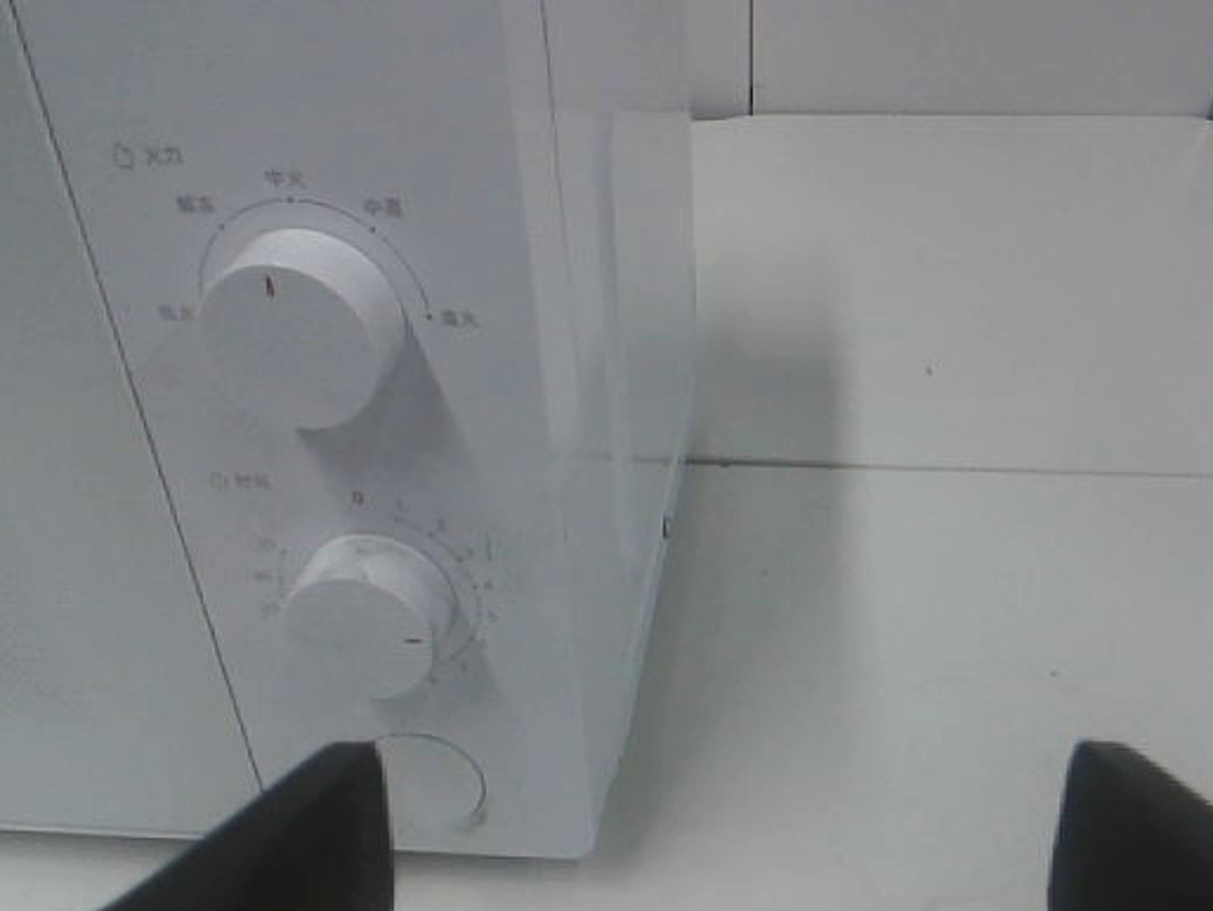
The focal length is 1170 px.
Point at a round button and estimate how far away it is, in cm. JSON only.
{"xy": [303, 319], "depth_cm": 23.2}
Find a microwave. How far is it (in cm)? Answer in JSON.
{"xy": [329, 272], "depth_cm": 23.0}
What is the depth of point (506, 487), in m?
0.27
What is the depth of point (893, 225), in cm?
82.8
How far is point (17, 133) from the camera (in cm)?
23.4
